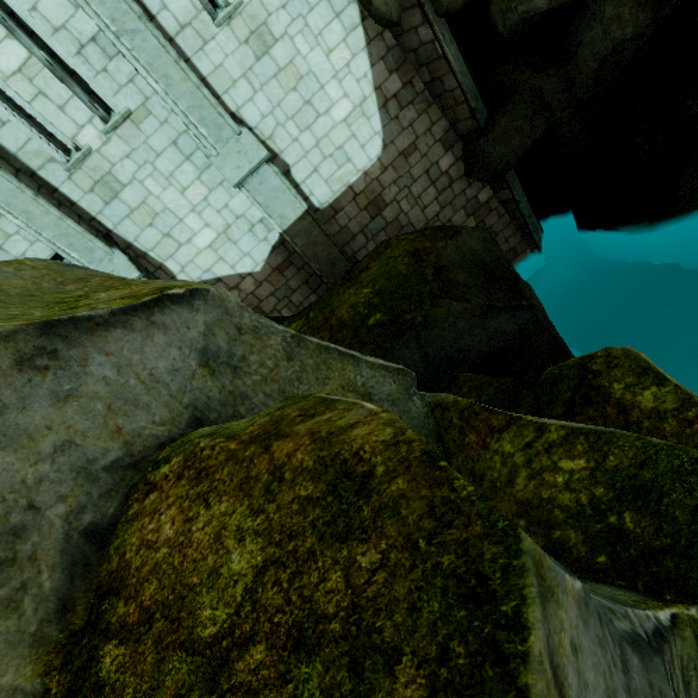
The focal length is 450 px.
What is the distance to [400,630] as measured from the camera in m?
1.06

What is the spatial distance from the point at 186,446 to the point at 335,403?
2.23 ft

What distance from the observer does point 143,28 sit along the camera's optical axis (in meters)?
7.02

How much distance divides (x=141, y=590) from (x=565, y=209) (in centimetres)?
1344

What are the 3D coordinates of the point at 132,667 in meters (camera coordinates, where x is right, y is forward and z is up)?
(-0.65, 1.35, -0.96)

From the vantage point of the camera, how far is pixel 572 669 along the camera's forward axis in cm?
100

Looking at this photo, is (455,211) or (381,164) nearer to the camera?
(381,164)

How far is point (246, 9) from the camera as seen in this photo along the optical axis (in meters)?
7.81

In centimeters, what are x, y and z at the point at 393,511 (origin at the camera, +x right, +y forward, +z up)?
(13, 127, -47)

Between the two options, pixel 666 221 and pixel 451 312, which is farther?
pixel 666 221

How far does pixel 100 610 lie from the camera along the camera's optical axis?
1.56m

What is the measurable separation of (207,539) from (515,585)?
3.24 ft

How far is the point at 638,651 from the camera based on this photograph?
1.42 metres

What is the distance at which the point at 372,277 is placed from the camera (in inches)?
331

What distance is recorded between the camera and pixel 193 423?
2324 mm

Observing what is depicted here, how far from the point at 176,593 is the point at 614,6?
9672 millimetres

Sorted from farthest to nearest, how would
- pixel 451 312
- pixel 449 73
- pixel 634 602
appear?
1. pixel 449 73
2. pixel 451 312
3. pixel 634 602

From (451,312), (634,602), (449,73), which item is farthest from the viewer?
(449,73)

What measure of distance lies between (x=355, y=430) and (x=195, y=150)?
851 cm

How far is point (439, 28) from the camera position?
8.59m

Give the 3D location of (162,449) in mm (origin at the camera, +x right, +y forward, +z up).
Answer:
(-852, 2113, -473)

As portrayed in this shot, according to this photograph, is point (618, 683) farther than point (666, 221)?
No

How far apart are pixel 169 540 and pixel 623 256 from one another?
1328 cm
